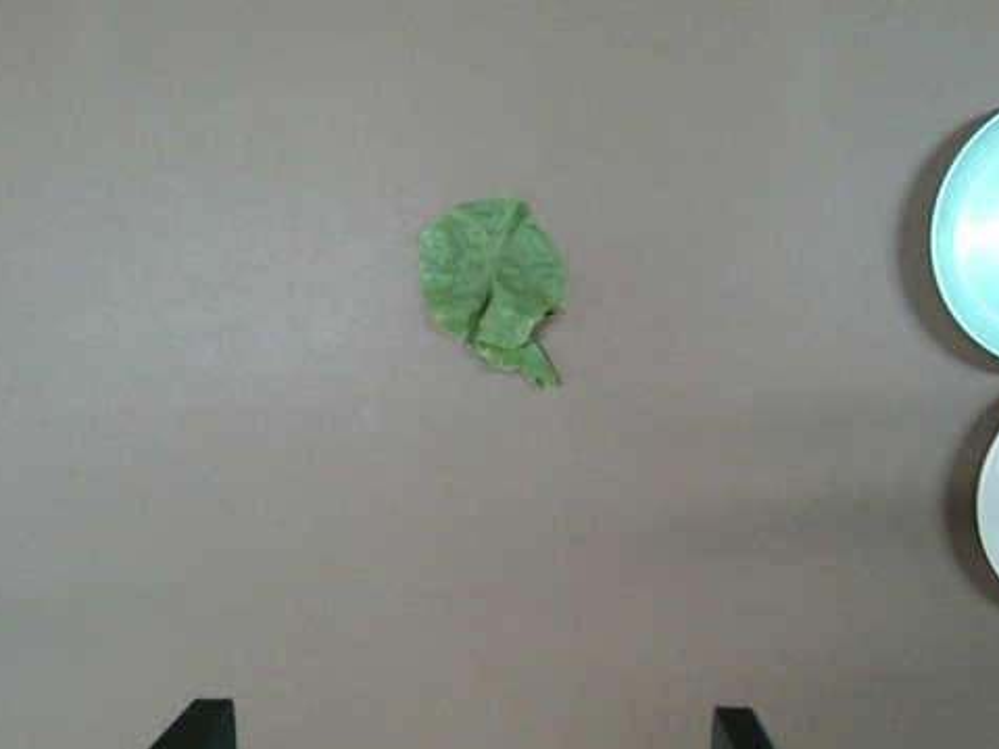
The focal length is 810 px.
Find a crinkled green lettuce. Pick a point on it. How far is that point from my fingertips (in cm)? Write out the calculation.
Where the fingertips would meet: at (475, 746), depth ≈ 16.4 cm
Crinkled green lettuce: at (493, 274), depth ≈ 60.2 cm
Forward = object depth - fingertip depth = 60.2 - 16.4 = 43.8 cm
Right of the fingertips ≈ -1.4 cm
Down from the fingertips ≈ -18.6 cm
Total distance = sqrt(forward^2 + right^2 + down^2) = sqrt(43.8^2 + (-1.4)^2 + (-18.6)^2) = 47.6 cm
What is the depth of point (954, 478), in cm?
61.8
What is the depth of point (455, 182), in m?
0.60
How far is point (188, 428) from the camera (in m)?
0.62
